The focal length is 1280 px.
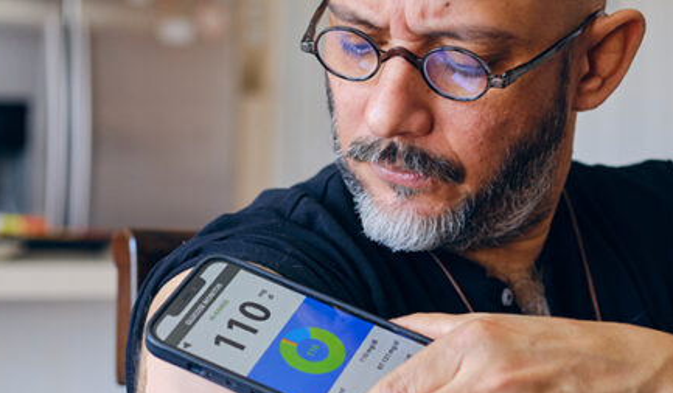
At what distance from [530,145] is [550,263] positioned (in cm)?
11

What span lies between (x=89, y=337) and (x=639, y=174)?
1302 mm

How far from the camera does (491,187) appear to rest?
99 centimetres

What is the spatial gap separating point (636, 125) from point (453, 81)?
3.00m

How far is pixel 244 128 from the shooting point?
4.23 metres

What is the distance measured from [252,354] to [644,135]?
10.6 feet

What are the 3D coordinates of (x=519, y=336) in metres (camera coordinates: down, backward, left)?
(0.08, -0.76, -0.11)

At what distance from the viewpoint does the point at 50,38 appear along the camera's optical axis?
12.5 feet

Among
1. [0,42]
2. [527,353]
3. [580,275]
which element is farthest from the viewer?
[0,42]

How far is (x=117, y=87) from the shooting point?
3884 millimetres

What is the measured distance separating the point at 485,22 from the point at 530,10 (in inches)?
1.8

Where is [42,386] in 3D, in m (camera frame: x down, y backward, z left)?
(0.33, -2.23, 0.51)

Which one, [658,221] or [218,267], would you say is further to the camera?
[658,221]

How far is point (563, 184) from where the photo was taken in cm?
108

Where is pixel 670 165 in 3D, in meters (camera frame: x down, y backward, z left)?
(-0.03, -1.25, -0.33)

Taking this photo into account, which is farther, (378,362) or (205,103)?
(205,103)

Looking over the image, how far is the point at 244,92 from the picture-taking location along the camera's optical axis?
426 cm

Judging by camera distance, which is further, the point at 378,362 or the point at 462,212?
the point at 462,212

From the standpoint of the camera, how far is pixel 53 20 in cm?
382

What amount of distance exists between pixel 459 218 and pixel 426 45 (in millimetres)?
132

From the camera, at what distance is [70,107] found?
3803 mm

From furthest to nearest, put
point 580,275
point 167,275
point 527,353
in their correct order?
point 580,275, point 167,275, point 527,353

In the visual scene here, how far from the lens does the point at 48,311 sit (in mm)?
2238
